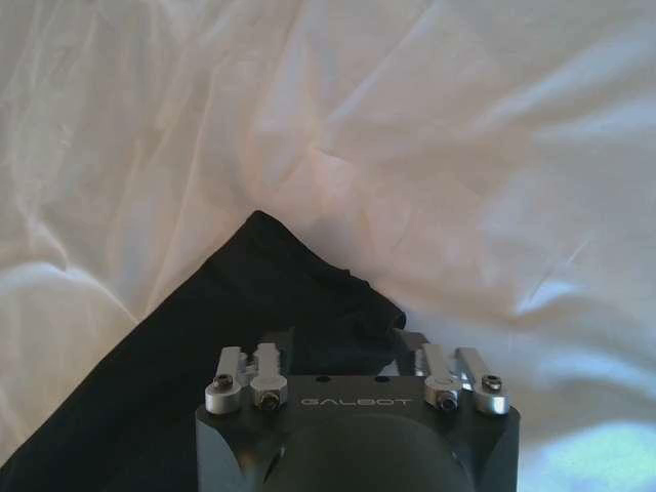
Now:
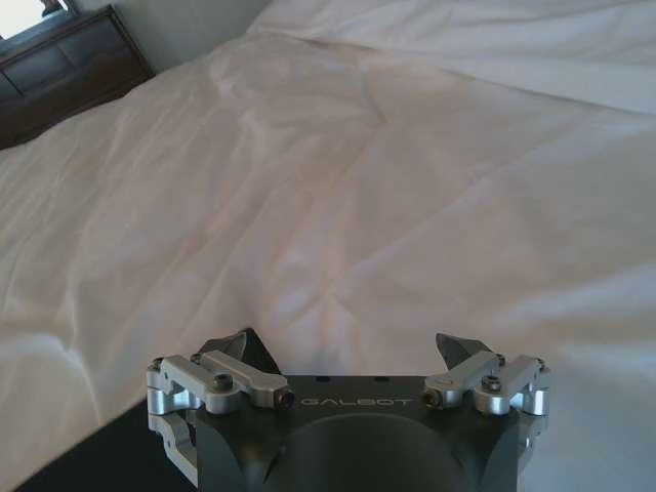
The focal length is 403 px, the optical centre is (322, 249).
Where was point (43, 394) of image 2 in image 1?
[59, 313]
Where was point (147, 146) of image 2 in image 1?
[37, 51]
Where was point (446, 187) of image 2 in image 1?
[398, 20]
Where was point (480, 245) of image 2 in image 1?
[444, 69]
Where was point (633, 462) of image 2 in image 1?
[597, 204]
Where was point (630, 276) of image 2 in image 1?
[581, 62]
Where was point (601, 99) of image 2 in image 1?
out of view
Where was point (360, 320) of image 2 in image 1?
[350, 163]
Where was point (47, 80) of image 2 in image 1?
out of view
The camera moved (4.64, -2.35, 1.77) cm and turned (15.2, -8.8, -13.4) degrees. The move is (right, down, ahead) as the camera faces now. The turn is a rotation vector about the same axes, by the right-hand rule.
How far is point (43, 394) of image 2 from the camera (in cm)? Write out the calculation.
Same point in image 1: (59, 313)
Lens distortion: small
With the camera's turn undone = (59, 313) rotated by (-15.2, 8.8, 13.4) degrees = (108, 362)
Disparity in x = 108 − 43 = 65 px
Pixels from centre = 108 − 322 = -214 px
Depth = (focal length × move right − pixels from centre × move ahead) / disparity = (403 × 4.64 − (-214) × 1.77) / 65 = (1869.92 − (-378.78)) / 65 = 2248.7 / 65 = 34.6 cm
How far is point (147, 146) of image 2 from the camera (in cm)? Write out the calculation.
Same point in image 1: (37, 51)
Lens distortion: small
With the camera's turn undone = (37, 51) rotated by (-15.2, 8.8, 13.4) degrees = (175, 138)
Disparity in x = 175 − 147 = 28 px
Pixels from centre = 175 − 322 = -147 px
Depth = (focal length × move right − pixels from centre × move ahead) / disparity = (403 × 4.64 − (-147) × 1.77) / 28 = (1869.92 − (-260.19)) / 28 = 2130.11 / 28 = 76.1 cm
